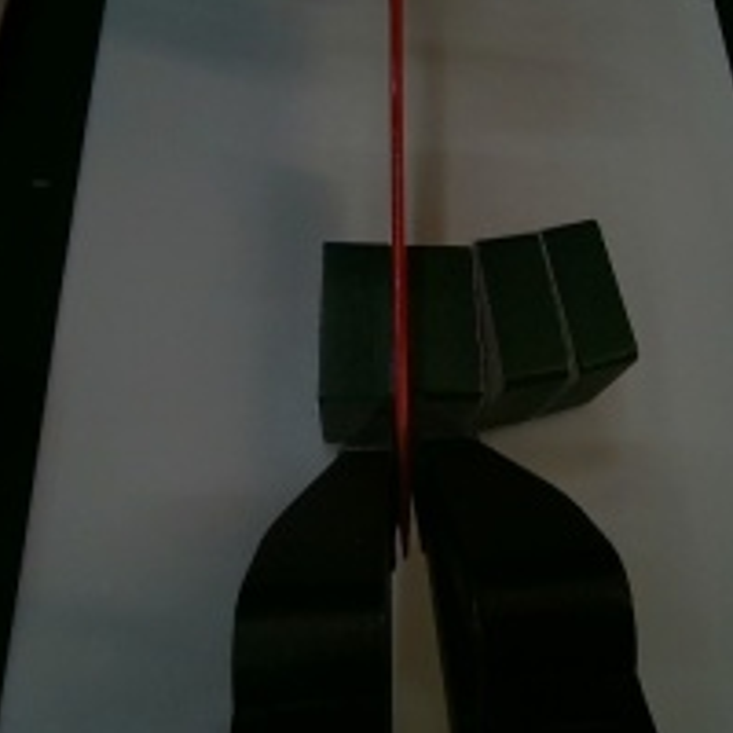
whether point column 130, row 492 is farther from the viewer than point column 617, row 357
(Y/N)
Y
From the camera's point of view, is point column 562, row 53 or point column 441, row 324 farther away?
point column 562, row 53
Depth reading at point column 251, row 415 in cm? Just the number.
18.4
I need the actual distance from point column 617, row 357 to point column 251, row 415, not the on-screen one. I need it in cm. Just the number.
11.1
Give me the range from the camera to point column 445, row 9. I need it in cm. Just the number.
24.0
Could you work out the distance between point column 441, row 324 and point column 273, row 163 in cm? Just the number.
9.9
What is the distance between the camera and point column 273, row 163 in cm? Just the number.
21.5
how far point column 562, row 53 from point column 130, row 492
I need it in cm. Just the number.
21.3
